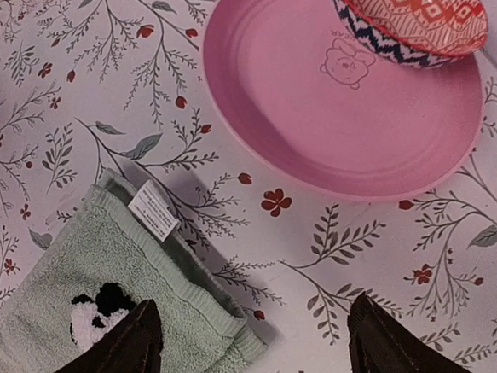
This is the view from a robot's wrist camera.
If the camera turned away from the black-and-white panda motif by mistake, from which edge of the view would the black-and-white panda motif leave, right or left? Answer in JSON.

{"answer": "left"}

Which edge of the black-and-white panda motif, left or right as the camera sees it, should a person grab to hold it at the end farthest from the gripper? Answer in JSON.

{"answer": "left"}

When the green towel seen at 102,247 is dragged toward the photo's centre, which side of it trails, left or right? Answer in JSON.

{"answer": "left"}

